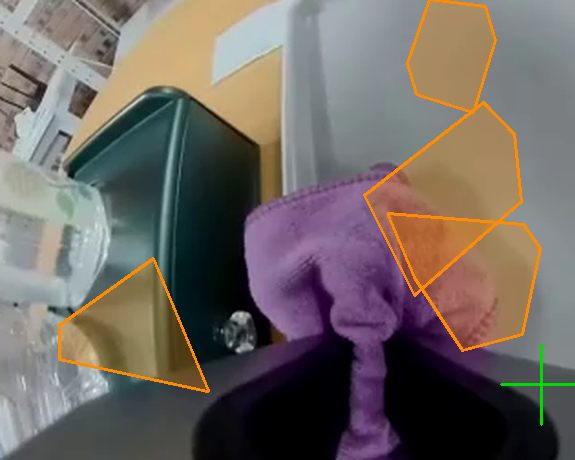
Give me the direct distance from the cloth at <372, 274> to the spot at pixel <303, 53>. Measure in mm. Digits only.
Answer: 161
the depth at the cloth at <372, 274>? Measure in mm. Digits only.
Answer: 96
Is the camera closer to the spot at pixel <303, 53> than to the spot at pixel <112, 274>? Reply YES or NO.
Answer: NO
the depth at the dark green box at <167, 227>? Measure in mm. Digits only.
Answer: 124
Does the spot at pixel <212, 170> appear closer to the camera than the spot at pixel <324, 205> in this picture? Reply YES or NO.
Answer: NO
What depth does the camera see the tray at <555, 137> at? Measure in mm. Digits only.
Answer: 88
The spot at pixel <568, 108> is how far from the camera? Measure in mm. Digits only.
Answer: 84
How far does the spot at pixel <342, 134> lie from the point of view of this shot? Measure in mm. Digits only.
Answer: 151
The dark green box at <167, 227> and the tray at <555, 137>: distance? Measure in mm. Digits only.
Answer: 190
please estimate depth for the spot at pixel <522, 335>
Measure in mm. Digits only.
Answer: 86
